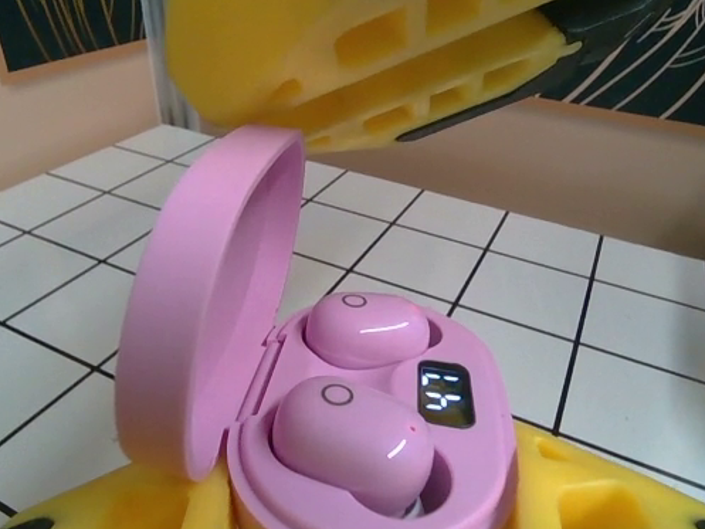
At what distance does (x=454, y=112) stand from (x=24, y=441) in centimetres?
34.6

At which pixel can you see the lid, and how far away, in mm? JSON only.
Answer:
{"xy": [187, 309], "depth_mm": 53}

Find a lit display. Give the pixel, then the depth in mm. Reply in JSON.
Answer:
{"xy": [450, 394], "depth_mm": 85}

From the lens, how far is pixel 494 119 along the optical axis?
0.65 m

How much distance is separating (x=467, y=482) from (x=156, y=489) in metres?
0.04

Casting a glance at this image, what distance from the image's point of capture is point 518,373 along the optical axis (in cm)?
41.0

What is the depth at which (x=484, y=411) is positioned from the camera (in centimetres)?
8.1

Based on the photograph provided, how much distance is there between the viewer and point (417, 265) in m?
0.52

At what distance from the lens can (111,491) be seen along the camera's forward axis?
0.07m

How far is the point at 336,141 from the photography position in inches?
4.17

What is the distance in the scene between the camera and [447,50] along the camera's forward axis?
9.5 cm

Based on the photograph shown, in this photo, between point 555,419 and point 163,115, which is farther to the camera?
point 163,115

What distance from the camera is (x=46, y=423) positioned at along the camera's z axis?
354mm

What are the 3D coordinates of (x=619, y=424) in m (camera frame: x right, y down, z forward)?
(0.178, 0.107, 0.373)

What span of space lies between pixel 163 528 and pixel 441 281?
1.466 feet

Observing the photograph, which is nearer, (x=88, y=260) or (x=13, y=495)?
(x=13, y=495)

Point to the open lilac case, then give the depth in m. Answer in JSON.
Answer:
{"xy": [329, 515], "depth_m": 0.063}

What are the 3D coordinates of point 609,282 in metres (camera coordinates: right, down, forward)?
(0.236, 0.017, 0.512)

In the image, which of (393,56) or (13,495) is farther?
(13,495)

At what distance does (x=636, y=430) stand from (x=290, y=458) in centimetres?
36.7
